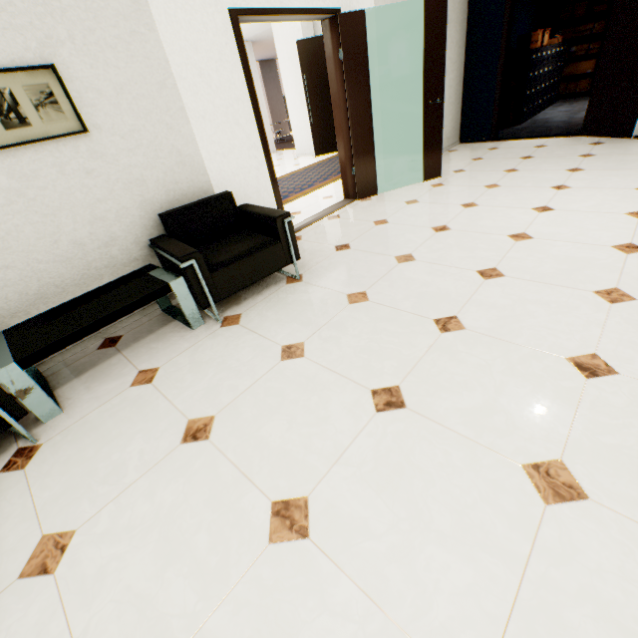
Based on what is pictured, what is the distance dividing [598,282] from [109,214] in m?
3.69

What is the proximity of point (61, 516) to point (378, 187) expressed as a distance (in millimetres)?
5193

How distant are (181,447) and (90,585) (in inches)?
23.7

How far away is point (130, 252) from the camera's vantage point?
2.77 metres

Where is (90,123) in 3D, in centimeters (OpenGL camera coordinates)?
(-168, 143, -234)

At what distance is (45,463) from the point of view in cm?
178

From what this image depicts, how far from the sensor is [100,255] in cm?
261

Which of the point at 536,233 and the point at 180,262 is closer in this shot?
the point at 180,262

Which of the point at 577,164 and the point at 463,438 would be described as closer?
the point at 463,438

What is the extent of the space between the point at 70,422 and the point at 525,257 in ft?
11.5

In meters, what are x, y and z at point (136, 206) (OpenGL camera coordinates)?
(-1.55, 0.95, -2.70)

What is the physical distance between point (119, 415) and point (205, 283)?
1.06 m

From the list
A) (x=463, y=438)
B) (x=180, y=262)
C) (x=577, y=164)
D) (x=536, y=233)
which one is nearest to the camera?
(x=463, y=438)

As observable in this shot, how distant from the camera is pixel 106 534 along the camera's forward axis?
1395mm

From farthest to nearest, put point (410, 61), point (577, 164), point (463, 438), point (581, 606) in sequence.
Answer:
1. point (410, 61)
2. point (577, 164)
3. point (463, 438)
4. point (581, 606)

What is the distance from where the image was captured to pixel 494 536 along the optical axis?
1.14 meters

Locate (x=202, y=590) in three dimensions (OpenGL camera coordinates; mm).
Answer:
(-425, -993, -1166)

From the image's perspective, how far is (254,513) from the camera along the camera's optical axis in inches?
53.3

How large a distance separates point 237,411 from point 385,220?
297 centimetres

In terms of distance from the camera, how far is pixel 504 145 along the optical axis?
19.6ft

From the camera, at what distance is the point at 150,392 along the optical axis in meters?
2.10

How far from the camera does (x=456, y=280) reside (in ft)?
8.32

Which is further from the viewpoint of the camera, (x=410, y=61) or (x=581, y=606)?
(x=410, y=61)
